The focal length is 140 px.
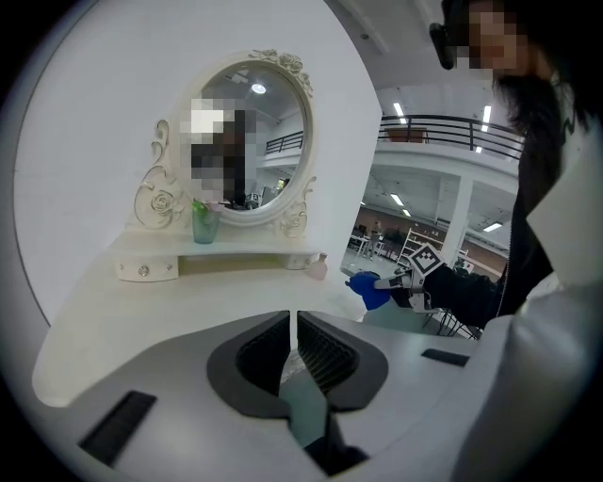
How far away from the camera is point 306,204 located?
65.0 cm

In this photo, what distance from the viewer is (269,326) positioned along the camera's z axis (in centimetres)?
7.8

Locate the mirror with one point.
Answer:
(247, 133)

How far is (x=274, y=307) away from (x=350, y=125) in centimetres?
96.8

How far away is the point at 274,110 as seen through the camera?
1.451ft

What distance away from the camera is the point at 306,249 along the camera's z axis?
2.009 ft

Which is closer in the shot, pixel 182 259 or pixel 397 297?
pixel 397 297

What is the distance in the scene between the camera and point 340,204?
0.848 metres

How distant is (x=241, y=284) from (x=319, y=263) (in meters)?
0.310

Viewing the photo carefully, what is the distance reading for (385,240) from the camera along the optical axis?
5139 millimetres

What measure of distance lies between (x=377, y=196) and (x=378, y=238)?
5.734ft

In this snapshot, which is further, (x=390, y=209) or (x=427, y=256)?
(x=390, y=209)

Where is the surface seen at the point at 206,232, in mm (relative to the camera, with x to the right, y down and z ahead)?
(-259, -21, 362)

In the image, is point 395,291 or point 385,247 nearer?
point 395,291

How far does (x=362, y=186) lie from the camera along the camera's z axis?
3.198 ft

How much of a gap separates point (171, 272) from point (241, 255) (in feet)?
0.870

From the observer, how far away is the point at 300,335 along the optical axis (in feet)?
0.314

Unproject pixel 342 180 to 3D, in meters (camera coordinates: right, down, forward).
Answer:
(0.259, -0.348, 0.777)
